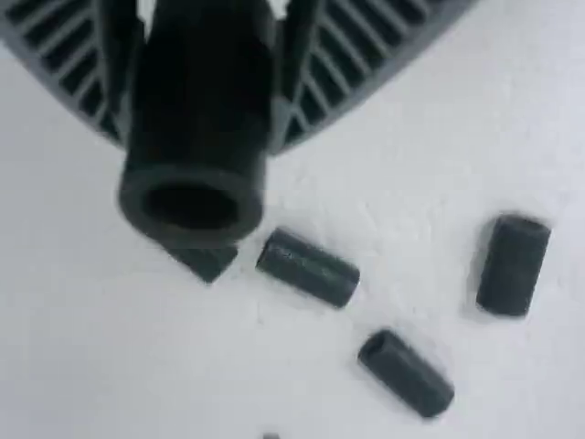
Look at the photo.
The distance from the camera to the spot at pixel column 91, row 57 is 5.5 cm.
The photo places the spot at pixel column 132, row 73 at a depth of 6.1 cm.
